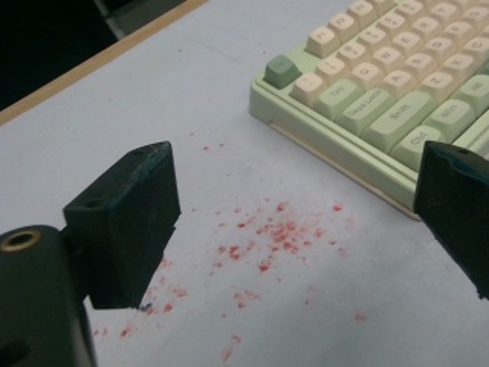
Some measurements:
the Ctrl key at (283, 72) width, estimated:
2.0cm
